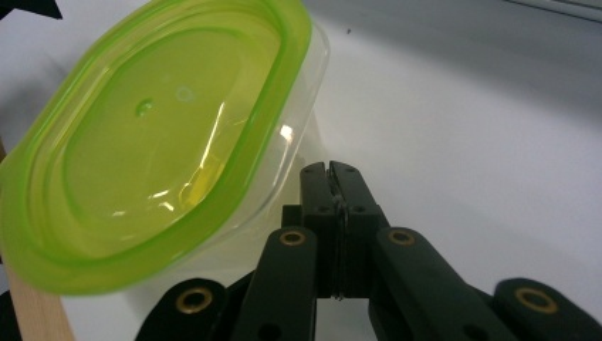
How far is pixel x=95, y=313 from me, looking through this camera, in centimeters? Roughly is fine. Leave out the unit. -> 14
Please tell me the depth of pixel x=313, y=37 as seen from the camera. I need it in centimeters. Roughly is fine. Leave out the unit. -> 17
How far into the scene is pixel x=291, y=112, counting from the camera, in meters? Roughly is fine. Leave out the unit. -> 0.15
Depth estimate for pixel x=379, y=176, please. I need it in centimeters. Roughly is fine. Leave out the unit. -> 12
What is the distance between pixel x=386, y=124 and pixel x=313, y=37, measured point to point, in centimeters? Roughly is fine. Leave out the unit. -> 7
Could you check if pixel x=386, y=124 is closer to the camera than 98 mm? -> No.
